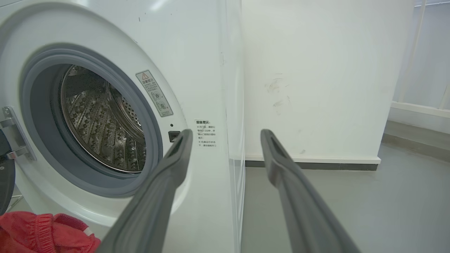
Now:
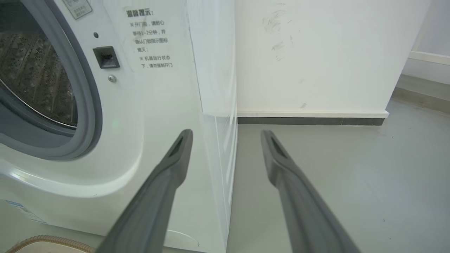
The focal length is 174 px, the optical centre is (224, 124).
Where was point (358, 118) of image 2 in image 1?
[353, 163]
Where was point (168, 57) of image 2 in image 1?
[214, 142]
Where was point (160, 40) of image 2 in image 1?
[211, 134]
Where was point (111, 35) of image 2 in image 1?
[181, 126]
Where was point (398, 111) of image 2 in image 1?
[392, 156]
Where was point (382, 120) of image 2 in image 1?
[376, 166]
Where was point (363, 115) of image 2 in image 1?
[357, 161]
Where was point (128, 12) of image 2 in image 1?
[197, 121]
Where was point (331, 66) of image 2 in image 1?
[324, 119]
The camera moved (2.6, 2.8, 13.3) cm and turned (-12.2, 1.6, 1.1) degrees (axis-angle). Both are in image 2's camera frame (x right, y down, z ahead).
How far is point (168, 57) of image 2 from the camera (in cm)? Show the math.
Same point in image 1: (214, 142)
Lens distortion: small
With the camera's turn undone = (214, 142) rotated by (12.2, -1.6, -1.1) degrees = (209, 105)
Parallax in y = 105 - 57 = 48 px
Pixels from centre = 105 - 124 = -19 px
Depth = (focal length * move down - pixels from centre * move ahead) / parallax = (174 * 2.8 - (-19) * 13.3) / 48 = (487.2 - (-252.7)) / 48 = 739.9 / 48 = 15.4 cm
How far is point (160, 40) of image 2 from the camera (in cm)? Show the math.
Same point in image 1: (211, 134)
Lens distortion: small
With the camera's turn undone = (211, 134) rotated by (12.2, -1.6, -1.1) degrees = (206, 97)
Parallax in y = 97 - 40 = 57 px
Pixels from centre = 97 - 124 = -27 px
Depth = (focal length * move down - pixels from centre * move ahead) / parallax = (174 * 2.8 - (-27) * 13.3) / 57 = (487.2 - (-359.1)) / 57 = 846.3 / 57 = 14.8 cm
